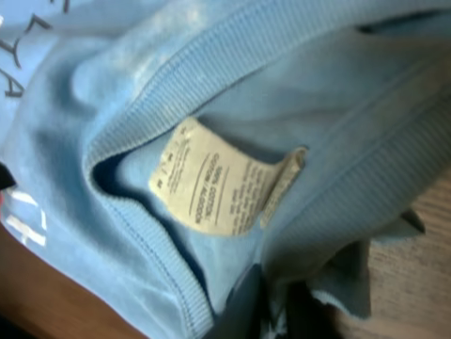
wrist-cam fingertip alignment to the light blue T-shirt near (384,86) (inches; positive means right and up): [1.5, 2.1]
the light blue T-shirt distance to camera (inches): 4.1
